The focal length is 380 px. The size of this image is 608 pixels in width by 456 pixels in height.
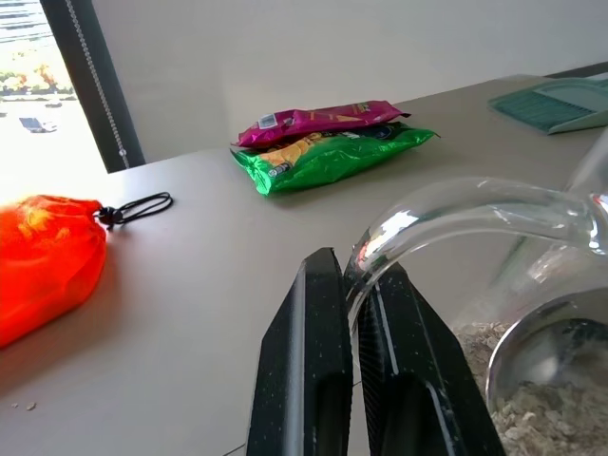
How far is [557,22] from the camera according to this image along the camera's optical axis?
2.702 feet

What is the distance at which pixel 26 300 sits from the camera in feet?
0.736

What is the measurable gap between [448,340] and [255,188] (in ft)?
1.145

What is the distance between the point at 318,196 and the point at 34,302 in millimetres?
245

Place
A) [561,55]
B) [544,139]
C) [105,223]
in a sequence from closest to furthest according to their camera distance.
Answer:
[105,223], [544,139], [561,55]

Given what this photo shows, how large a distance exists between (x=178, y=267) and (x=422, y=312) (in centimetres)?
25.5

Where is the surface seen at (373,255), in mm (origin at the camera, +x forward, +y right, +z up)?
(79, 14, -5)

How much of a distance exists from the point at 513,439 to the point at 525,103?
0.555 m

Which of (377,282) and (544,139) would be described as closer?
(377,282)

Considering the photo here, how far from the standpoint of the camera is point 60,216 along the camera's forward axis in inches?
9.89

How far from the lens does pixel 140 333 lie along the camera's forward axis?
0.234 metres

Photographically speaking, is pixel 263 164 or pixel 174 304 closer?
pixel 174 304

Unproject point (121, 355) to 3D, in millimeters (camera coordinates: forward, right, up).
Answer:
(221, -109, -75)

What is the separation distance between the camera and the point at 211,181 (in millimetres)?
423

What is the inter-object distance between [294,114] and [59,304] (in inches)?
12.97

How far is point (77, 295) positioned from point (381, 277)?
244 millimetres

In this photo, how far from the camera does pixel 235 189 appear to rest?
0.402 metres

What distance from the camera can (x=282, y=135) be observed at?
17.29 inches

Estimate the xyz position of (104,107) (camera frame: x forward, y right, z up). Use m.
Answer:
(0.593, -0.320, 0.196)

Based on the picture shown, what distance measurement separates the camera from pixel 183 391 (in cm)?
19.7

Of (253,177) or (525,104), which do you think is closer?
(253,177)

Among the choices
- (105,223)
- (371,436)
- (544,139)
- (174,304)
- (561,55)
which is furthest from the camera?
(561,55)

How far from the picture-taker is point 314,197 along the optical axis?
0.373 meters
